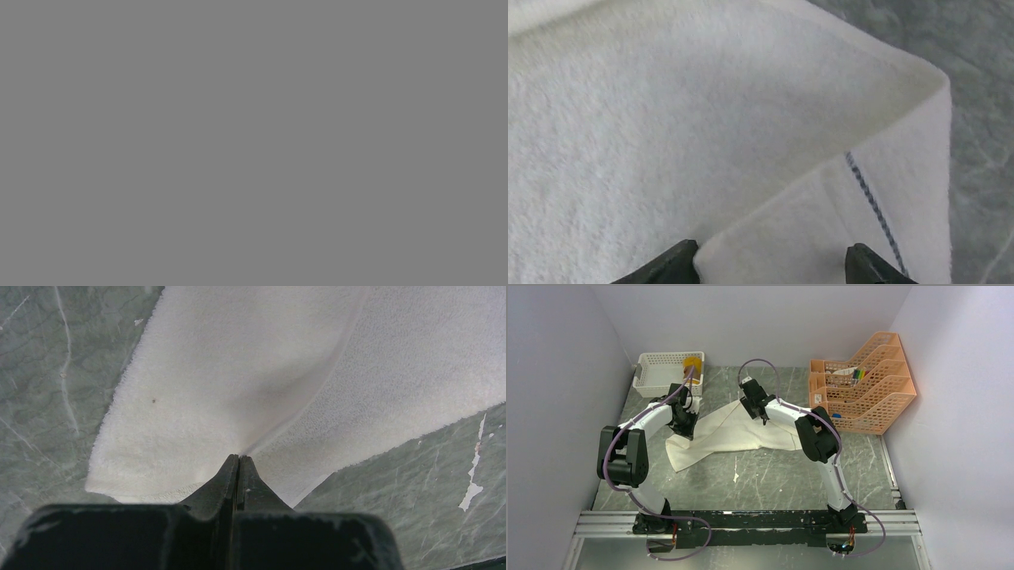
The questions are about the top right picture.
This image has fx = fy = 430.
Could you work out how far sideways the hand needs to shift to line up with the towel at pixel column 562, row 143 in cm? Digits only. Positive means right.
-6.6
Is the towel at pixel column 562, row 143 beyond where the jaws end up after a 3.8 cm advance along their pointing direction?
Nope.
